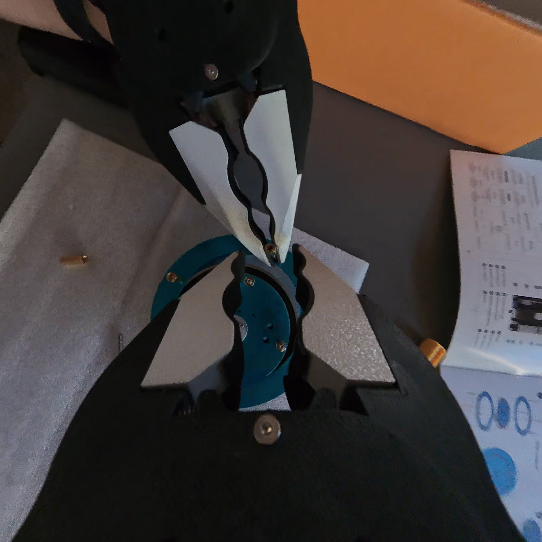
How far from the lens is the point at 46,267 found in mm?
175

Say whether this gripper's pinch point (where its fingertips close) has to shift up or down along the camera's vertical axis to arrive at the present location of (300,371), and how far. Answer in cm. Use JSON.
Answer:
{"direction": "down", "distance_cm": 4.6}

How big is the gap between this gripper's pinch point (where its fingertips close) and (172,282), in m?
0.071

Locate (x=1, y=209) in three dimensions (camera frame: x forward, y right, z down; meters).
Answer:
(0.178, -0.211, -0.048)

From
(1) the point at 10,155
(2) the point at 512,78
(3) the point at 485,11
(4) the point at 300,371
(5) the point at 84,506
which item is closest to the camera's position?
(5) the point at 84,506

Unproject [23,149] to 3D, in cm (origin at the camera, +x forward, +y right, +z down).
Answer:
(18.3, -20.0, -9.8)

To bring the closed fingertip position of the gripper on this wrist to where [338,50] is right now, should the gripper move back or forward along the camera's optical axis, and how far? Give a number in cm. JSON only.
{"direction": "forward", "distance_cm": 2.7}

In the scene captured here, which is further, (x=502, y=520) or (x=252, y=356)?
(x=252, y=356)

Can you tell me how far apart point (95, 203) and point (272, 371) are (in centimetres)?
19.1

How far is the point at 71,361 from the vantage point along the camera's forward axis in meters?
0.171

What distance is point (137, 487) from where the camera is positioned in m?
0.042

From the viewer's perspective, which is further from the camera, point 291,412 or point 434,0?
point 434,0

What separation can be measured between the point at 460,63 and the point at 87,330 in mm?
337

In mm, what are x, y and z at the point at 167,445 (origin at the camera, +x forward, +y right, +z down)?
(48, -22, 37)

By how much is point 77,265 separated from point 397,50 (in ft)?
0.952

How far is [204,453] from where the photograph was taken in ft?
0.153

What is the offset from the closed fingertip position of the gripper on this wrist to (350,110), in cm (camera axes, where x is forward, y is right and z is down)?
(6.2, 7.7, -13.9)

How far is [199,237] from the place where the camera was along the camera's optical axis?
0.189m

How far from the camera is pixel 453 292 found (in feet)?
0.684

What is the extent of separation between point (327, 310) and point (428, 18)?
7.90 inches

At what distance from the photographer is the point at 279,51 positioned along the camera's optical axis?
0.104 meters

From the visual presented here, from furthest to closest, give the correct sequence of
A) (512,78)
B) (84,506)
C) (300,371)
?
(512,78), (300,371), (84,506)

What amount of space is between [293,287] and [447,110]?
0.205 m

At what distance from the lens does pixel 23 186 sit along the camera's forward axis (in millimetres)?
178

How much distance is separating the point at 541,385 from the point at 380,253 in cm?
18.5

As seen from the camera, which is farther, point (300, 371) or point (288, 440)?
point (300, 371)

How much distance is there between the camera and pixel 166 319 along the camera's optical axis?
84 mm
